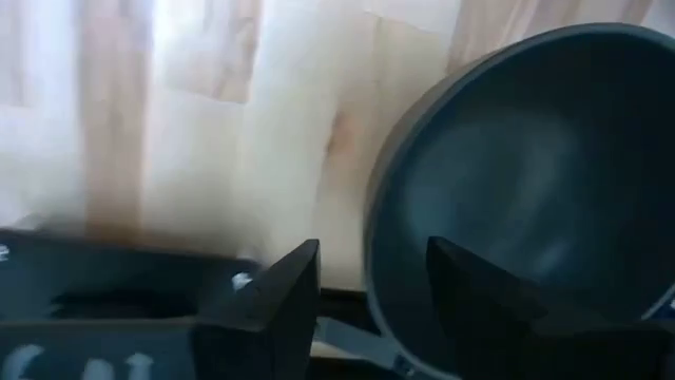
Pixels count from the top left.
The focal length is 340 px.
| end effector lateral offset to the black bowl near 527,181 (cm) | 9.8 right |
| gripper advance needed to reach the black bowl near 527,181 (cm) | 9.2 |
